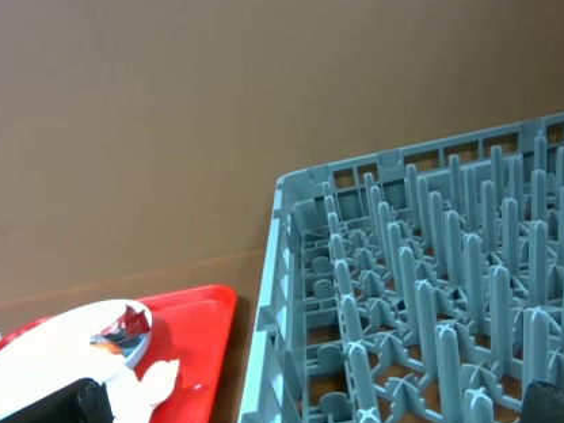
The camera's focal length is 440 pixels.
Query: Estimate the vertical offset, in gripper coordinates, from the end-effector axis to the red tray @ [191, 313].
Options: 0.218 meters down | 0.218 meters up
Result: 0.218 meters down
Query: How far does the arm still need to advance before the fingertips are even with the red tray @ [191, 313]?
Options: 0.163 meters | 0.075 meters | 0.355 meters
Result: 0.355 meters
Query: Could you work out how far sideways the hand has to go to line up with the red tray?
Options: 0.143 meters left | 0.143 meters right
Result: 0.143 meters left
